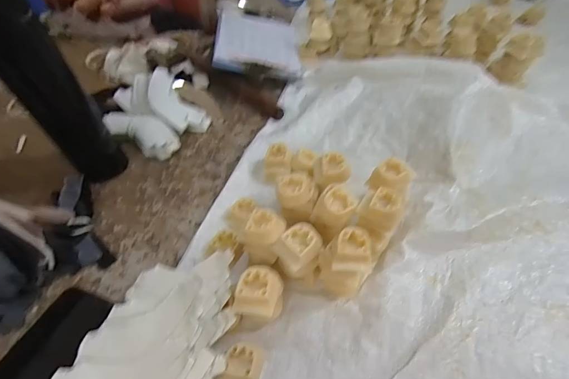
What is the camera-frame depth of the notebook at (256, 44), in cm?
60.0
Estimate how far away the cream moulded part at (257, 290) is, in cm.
29.3
